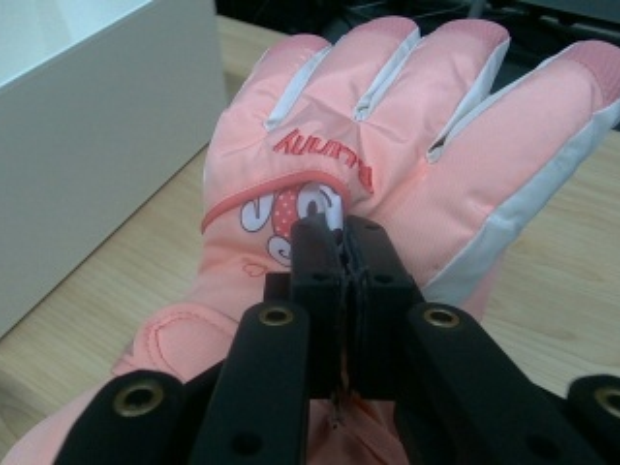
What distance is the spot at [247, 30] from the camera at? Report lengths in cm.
About 53 centimeters.
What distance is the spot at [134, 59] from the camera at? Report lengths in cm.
About 27 centimeters.
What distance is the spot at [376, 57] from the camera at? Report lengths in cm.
About 14 centimeters.
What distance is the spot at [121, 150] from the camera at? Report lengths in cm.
About 30 centimeters.
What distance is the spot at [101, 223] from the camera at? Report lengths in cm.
About 31 centimeters.
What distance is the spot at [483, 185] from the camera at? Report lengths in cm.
About 11 centimeters.
